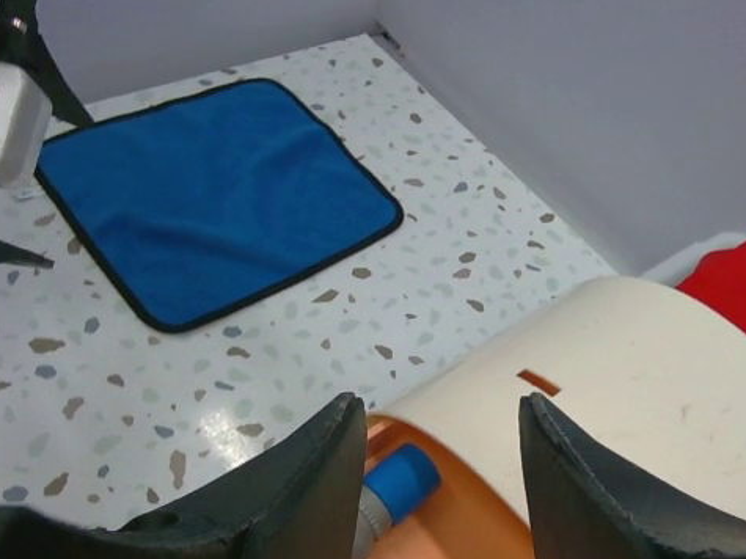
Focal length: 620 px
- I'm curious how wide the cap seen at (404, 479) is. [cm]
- I'd say 3.0 cm.
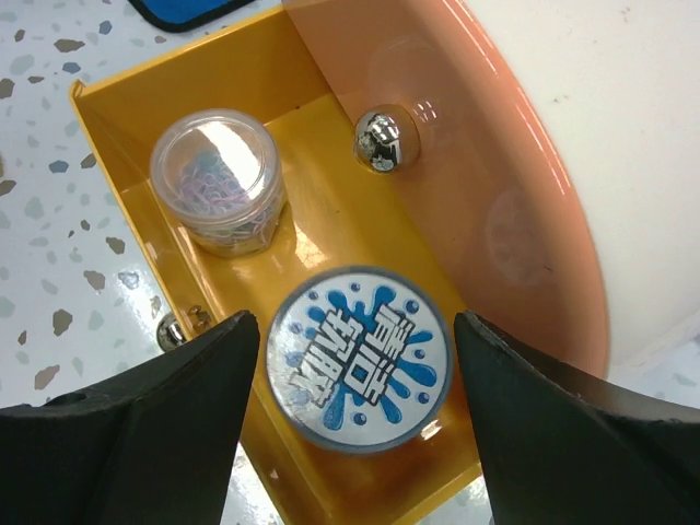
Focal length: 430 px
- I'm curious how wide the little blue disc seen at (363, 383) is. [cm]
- I'd say 6.0 cm.
